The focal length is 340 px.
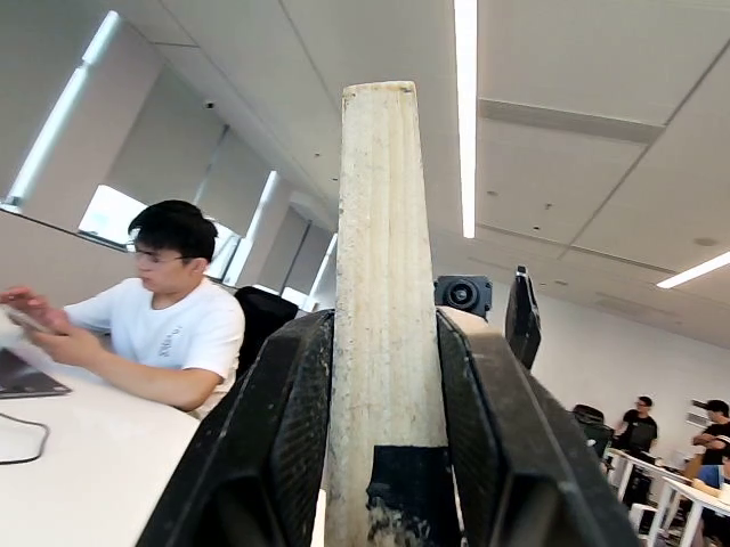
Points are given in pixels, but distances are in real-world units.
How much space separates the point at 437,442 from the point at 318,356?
0.032m

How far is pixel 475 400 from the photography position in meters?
0.059

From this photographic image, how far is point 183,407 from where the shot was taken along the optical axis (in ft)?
2.844

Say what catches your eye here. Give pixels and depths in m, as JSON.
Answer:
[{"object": "short wooden crossbar", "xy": [386, 261], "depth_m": 0.098}]

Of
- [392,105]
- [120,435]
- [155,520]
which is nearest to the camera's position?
[155,520]

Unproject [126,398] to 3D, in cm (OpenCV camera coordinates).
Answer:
(-58.5, 23.7, 80.8)

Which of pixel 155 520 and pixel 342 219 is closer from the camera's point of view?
pixel 155 520

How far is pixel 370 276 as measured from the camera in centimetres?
9.6

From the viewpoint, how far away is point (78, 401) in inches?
27.90

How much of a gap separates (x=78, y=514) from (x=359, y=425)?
1.893ft

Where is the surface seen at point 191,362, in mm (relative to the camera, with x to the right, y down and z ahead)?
(-501, 179, 932)

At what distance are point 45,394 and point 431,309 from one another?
0.912 metres

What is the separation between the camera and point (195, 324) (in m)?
0.998

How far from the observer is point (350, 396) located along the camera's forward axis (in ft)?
0.268

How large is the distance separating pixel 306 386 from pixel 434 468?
33 millimetres

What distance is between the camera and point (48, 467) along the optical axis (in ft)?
1.627

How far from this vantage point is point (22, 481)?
1.474ft

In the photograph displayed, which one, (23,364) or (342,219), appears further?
(23,364)
